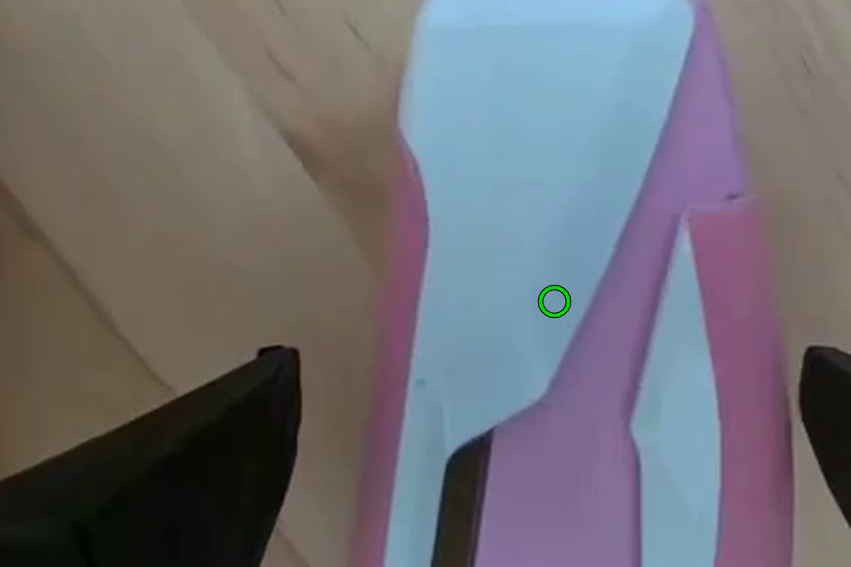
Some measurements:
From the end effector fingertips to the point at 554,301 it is 1 in.
